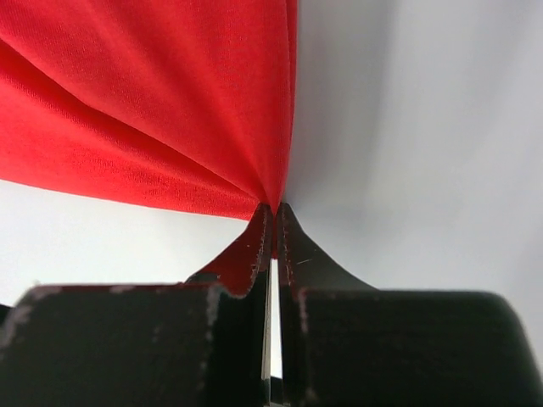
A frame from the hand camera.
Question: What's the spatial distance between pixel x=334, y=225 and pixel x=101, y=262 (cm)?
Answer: 15.9

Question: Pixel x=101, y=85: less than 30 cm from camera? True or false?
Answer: True

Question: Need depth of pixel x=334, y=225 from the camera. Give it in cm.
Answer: 16.3

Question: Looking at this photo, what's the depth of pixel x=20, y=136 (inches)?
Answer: 6.7

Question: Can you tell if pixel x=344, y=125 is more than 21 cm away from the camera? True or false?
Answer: False

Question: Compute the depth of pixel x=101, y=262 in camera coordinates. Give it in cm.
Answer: 22.1

